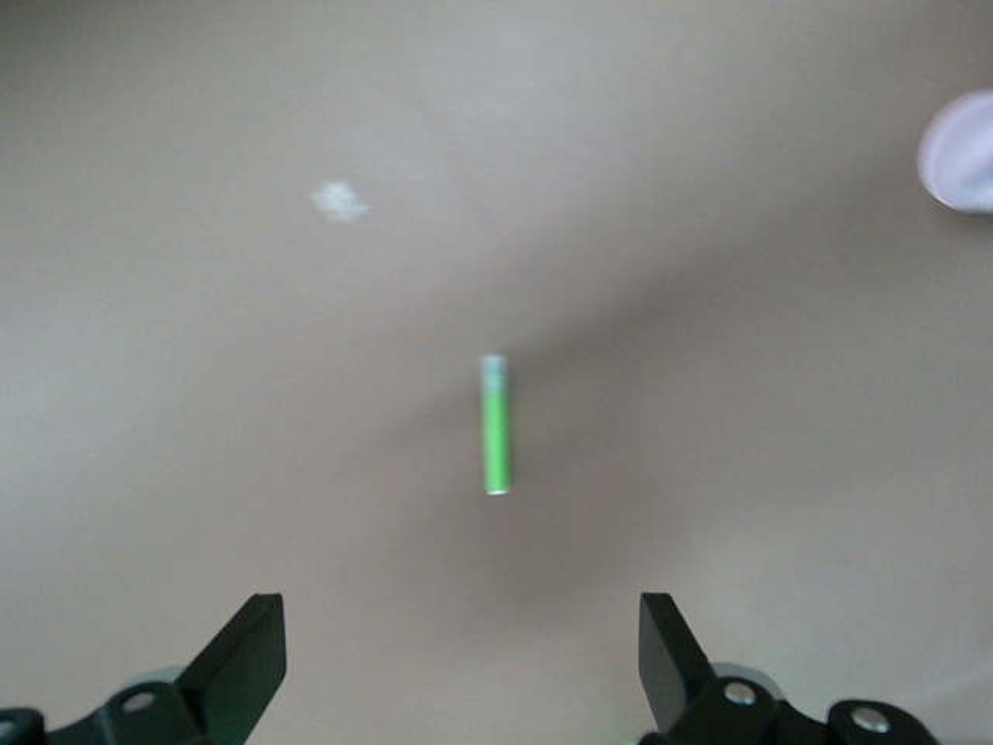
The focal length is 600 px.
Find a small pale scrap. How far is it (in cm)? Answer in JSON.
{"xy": [335, 197], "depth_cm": 47.7}
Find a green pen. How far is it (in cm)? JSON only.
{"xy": [494, 381], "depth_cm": 51.5}
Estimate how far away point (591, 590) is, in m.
0.590
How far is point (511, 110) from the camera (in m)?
0.450
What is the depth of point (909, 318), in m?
0.491
